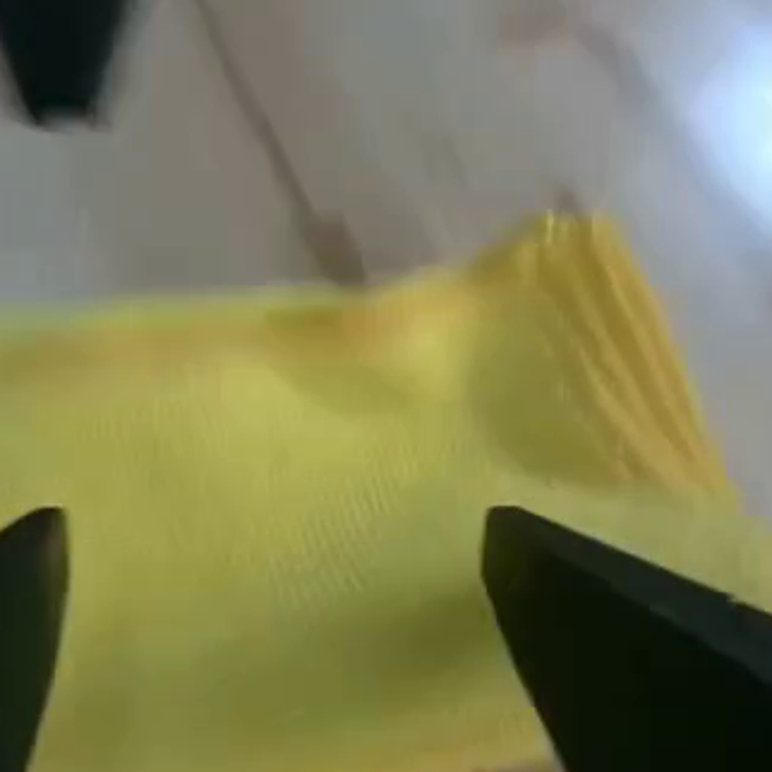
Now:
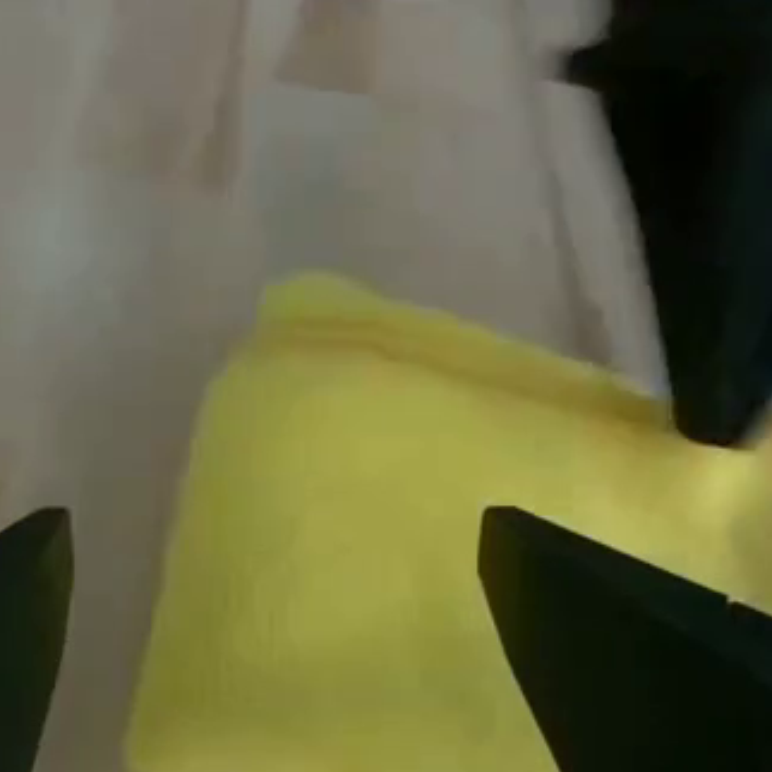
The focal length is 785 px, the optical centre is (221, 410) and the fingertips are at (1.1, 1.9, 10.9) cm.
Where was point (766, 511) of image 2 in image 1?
[491, 358]
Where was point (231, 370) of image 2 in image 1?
out of view
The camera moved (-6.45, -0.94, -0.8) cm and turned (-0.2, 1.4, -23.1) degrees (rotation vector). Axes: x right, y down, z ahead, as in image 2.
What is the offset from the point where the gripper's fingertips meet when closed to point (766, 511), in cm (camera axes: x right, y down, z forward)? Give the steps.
Same point in image 1: (491, 358)
Lens distortion: small
Corrected for the turn = (491, 358) rotated by (0.2, -1.4, 23.1) degrees = (470, 461)
Shift in x = 470 - 766 = -296 px
Pixels from centre = 470 - 221 = 249 px
Depth = (focal length * move right - pixels from centre * move ahead) / shift = (785 * (-6.45) - 249 * (-0.8)) / (-296) = (-5063.25 - (-199.2)) / (-296) = -4864.05 / (-296) = 16.4 cm
Right of the camera = (x - centre x) * depth / focal length = (766 - 221) * 16.4 / 785 = 11.4 cm
Down from the camera = (y - centre y) * depth / focal length = (511 - 410) * 16.4 / 785 = 2.1 cm
From the fingertips = (right, down, depth) - fingertips = (11.4, 2.1, 16.4) - (1.1, 1.9, 10.9) = (10.3, 0.2, 5.5) cm
Between the fingers? no
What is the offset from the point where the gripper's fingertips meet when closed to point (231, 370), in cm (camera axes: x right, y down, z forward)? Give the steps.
Same point in image 1: out of view, so can't triangulate
Depth by eye: about 15.6 cm
Right of the camera = (x - centre x) * depth / focal length = (231 - 221) * 15.6 / 785 = 0.2 cm
Down from the camera = (y - centre y) * depth / focal length = (370 - 410) * 15.6 / 785 = -0.8 cm
From the fingertips = (right, down, depth) - fingertips = (0.2, -0.8, 15.6) - (1.1, 1.9, 10.9) = (-0.9, -2.7, 4.7) cm
Between the fingers? no
